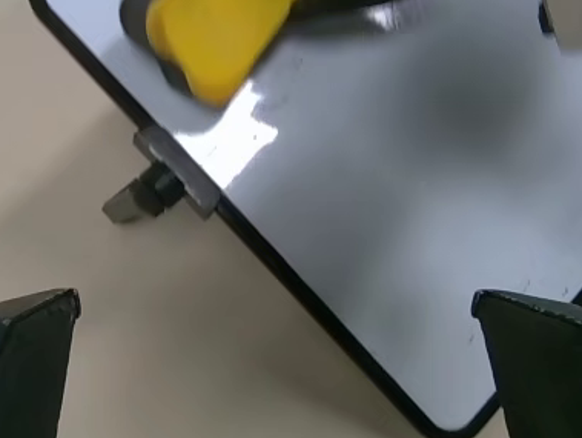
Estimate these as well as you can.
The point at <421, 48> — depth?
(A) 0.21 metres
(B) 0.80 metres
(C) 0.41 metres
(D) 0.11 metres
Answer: (A) 0.21 metres
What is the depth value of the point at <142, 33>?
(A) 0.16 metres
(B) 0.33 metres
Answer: (A) 0.16 metres
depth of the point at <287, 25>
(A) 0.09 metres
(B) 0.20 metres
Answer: (B) 0.20 metres
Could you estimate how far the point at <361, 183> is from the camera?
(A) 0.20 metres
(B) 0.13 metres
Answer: (A) 0.20 metres
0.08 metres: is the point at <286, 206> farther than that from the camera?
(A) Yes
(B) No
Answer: (A) Yes
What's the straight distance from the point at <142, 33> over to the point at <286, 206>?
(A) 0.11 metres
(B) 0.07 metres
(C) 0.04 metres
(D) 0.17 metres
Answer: (B) 0.07 metres
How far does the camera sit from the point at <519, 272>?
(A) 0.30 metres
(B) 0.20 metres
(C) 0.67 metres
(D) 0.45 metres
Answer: (B) 0.20 metres
